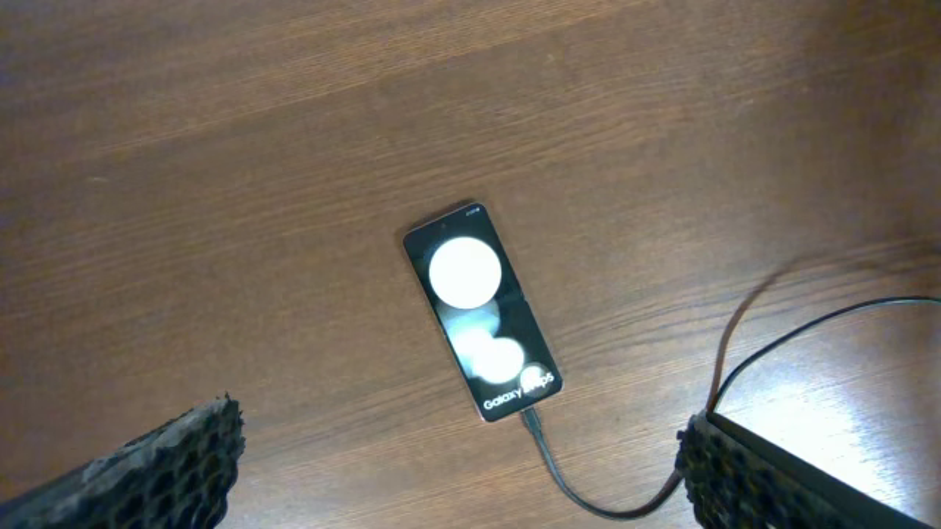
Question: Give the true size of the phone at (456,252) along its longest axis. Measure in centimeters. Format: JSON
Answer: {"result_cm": 17}

